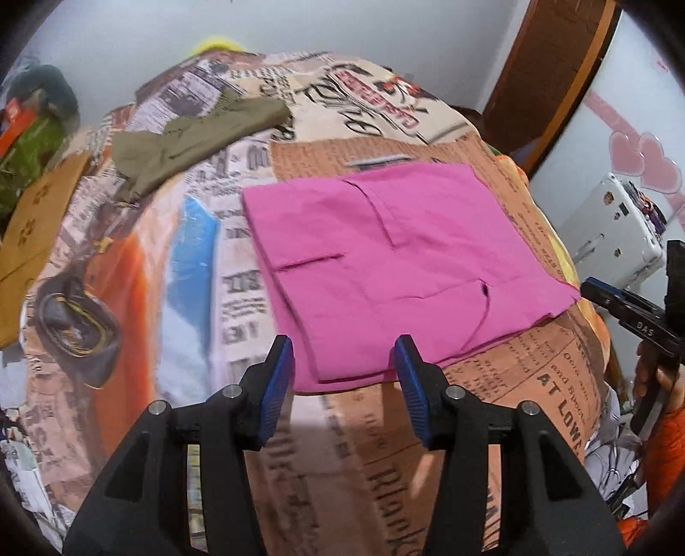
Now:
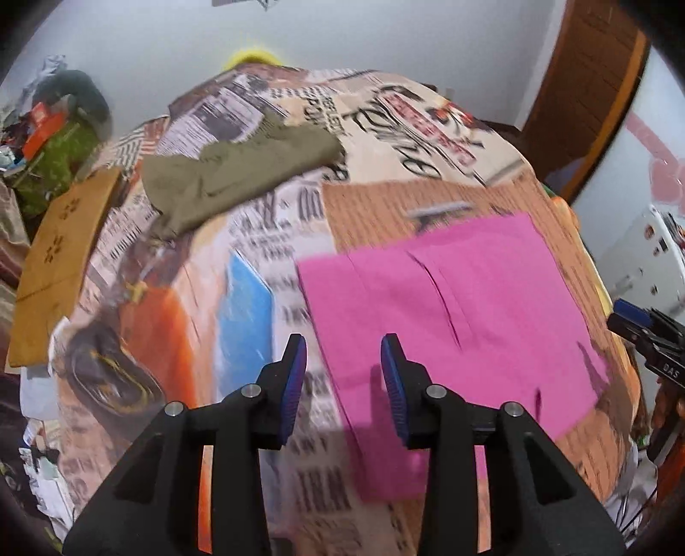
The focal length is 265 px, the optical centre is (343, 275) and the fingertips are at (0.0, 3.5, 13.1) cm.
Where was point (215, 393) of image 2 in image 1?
[162, 303]
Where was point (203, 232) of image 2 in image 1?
[163, 188]
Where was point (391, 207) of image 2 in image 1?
[333, 159]
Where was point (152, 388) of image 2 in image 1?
[110, 327]
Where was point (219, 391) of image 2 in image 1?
[166, 301]
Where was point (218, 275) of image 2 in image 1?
[174, 213]
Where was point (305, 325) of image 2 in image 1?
[246, 239]
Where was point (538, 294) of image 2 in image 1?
[479, 224]
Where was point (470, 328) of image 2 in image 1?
[405, 235]
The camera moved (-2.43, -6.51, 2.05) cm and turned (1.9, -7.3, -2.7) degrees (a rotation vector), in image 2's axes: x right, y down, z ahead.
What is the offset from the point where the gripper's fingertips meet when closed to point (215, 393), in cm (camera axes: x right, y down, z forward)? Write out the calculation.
In image 1: (162, 303)
Lens distortion: too large to triangulate
Depth ≈ 16.3 cm
Right of the camera ≈ -9.4 cm
Down from the camera ≈ 8.6 cm
Offset = (right, down, depth) − fingertips = (-9.4, 8.6, 16.3) − (0.0, 3.5, 13.1) = (-9.4, 5.1, 3.2) cm
Would closing now pinch that exact spot? no
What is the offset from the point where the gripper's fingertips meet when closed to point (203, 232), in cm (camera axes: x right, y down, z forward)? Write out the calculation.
In image 1: (163, 188)
Lens distortion: too large to triangulate
Depth ≈ 29.7 cm
Right of the camera ≈ -17.8 cm
Down from the camera ≈ -5.4 cm
Offset = (right, down, depth) − fingertips = (-17.8, -5.4, 29.7) − (0.0, 3.5, 13.1) = (-17.8, -8.9, 16.6) cm
Would closing now pinch that exact spot? no
